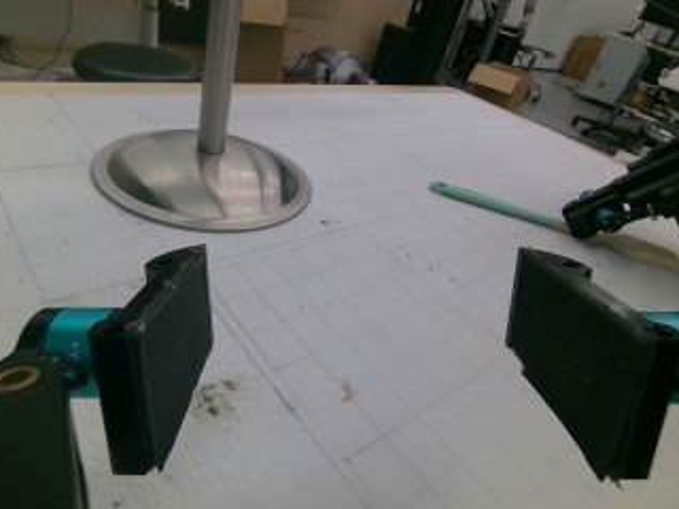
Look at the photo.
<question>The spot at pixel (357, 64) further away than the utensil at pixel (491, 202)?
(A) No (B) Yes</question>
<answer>B</answer>
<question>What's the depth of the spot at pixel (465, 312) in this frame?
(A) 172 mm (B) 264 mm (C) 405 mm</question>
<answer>B</answer>
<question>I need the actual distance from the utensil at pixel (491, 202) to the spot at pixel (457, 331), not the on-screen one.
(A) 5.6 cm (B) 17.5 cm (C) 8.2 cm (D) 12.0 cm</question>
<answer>B</answer>
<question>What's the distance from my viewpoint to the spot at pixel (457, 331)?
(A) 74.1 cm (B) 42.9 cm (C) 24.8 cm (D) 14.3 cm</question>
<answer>C</answer>
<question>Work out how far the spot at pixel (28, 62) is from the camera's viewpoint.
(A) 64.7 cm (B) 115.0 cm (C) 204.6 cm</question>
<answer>C</answer>
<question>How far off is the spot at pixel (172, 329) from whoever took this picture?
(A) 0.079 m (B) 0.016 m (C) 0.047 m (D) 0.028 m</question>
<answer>A</answer>
